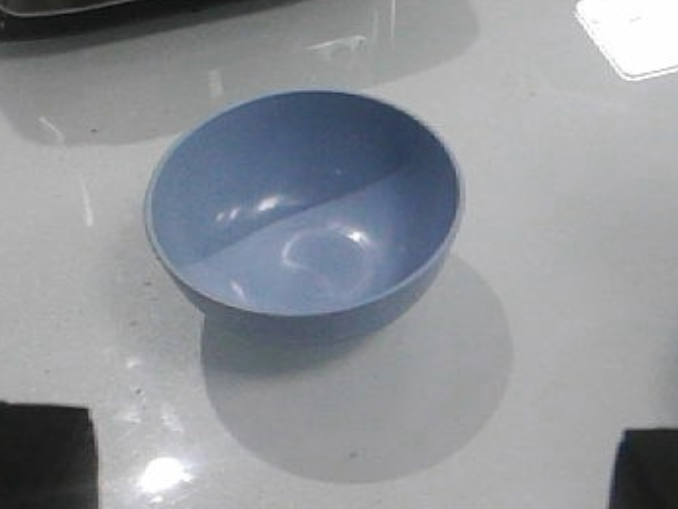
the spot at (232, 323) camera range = 383 mm.
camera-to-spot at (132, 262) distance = 463 mm.
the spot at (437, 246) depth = 403 mm.
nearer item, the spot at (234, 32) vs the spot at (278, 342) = The spot at (278, 342).
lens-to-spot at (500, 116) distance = 517 mm.
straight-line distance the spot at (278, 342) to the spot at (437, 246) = 78 mm.
